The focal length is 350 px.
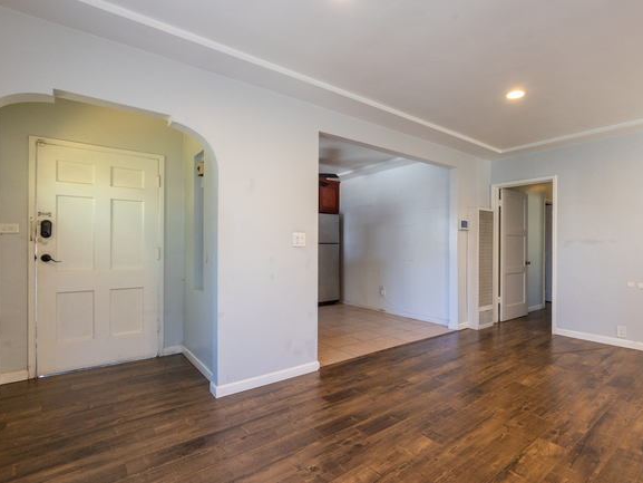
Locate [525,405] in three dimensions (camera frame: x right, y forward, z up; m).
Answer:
(1.48, 2.43, -1.19)

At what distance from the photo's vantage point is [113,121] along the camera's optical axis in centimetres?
334

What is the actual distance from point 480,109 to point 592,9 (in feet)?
4.72

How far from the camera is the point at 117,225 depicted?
133 inches

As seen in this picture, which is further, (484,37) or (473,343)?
(473,343)

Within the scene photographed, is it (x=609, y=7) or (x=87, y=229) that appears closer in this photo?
(x=609, y=7)

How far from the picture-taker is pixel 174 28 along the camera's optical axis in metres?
2.17

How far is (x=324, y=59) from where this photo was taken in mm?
2484

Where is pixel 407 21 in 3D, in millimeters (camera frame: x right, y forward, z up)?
(520, 2056, 1321)

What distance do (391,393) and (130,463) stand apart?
175 centimetres

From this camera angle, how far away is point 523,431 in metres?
2.10

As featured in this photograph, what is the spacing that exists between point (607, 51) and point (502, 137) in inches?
74.4

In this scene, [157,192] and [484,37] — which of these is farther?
[157,192]

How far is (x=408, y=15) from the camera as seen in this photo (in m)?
1.99

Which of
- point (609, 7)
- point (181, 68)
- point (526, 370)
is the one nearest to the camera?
point (609, 7)

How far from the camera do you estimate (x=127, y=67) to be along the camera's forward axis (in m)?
2.31

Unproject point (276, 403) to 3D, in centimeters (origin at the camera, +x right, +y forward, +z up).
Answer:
(-32, 253, -118)

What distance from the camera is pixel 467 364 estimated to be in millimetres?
3299

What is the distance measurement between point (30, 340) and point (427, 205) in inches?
191

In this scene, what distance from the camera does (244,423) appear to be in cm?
226

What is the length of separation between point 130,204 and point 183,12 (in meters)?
2.01

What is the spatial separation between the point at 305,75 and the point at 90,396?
9.63 ft

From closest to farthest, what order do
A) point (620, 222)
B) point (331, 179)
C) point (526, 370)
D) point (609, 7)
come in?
point (609, 7)
point (526, 370)
point (620, 222)
point (331, 179)
